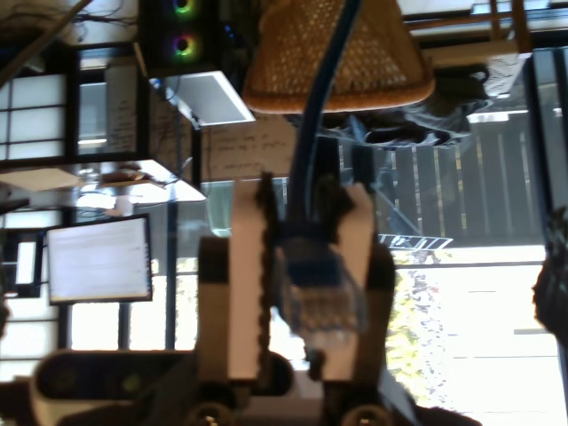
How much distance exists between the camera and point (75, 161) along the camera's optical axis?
1643 mm

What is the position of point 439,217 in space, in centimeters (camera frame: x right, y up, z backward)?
(78.4, -0.7, -269.1)

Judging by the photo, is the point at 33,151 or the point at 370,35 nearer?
the point at 370,35

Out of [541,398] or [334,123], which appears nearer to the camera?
[334,123]

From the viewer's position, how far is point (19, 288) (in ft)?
7.022

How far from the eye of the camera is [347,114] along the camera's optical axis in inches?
73.68

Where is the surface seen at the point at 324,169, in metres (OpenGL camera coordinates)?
(0.203, 0.223, -2.577)

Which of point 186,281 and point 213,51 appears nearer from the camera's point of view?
point 213,51

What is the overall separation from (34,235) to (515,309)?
7.086ft

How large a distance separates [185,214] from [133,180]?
0.838 meters

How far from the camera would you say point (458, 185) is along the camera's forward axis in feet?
8.839

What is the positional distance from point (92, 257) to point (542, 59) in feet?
7.241

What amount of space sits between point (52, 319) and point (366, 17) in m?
1.910

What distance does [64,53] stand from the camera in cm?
242.4

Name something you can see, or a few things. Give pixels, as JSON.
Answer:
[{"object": "plug", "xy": [319, 297]}, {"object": "cable", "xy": [319, 89]}]

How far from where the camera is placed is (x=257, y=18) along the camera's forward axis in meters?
1.700

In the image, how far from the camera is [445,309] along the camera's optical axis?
2.646m

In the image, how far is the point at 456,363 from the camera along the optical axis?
2610 millimetres
